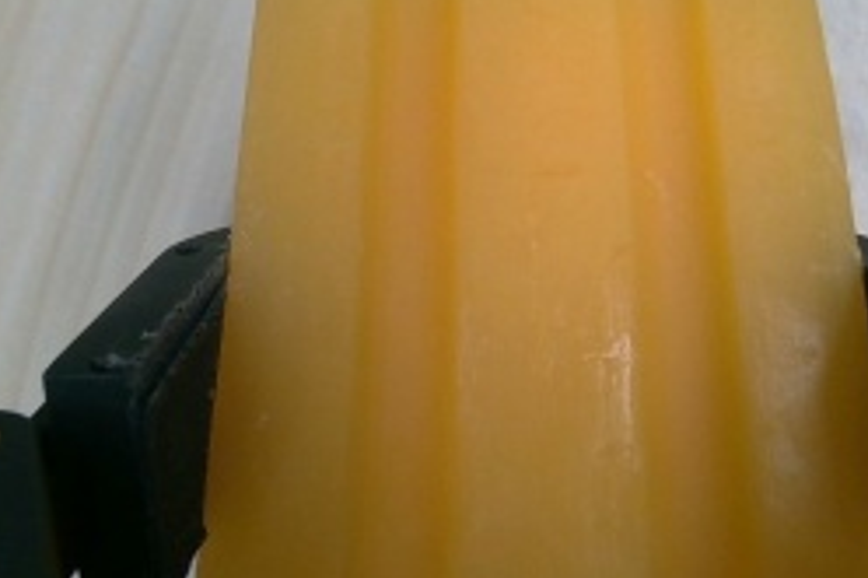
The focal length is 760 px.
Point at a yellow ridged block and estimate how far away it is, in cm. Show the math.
Position in the image: (547, 450)
Opposite edges: (232, 281), (859, 281)
Span in pixels = 859 − 232 = 627 px
Physical span ≈ 6.5 cm
Distance from the camera = focal length × physical span ÷ span in pixels = 760 × 6.5 ÷ 627 = 7.9 cm
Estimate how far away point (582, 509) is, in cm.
7.2
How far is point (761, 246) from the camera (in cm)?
7.9
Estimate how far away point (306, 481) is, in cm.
7.4
